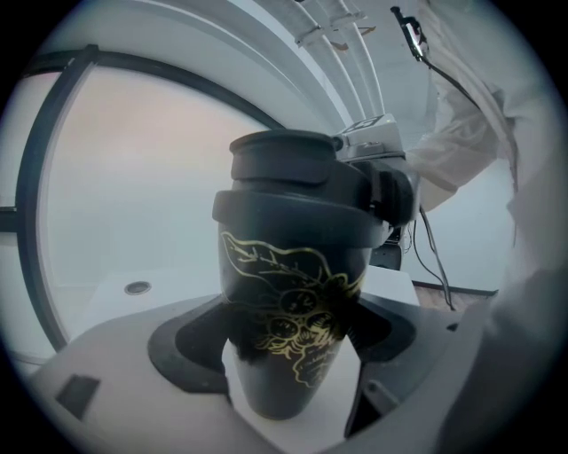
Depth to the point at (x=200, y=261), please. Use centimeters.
72.9cm

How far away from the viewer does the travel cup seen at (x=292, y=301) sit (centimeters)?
6.4cm

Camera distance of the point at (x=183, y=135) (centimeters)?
55.7cm

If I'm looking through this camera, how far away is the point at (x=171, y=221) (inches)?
23.2in

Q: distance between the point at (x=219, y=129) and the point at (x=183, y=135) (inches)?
9.7in

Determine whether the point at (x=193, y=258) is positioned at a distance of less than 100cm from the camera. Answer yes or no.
Yes

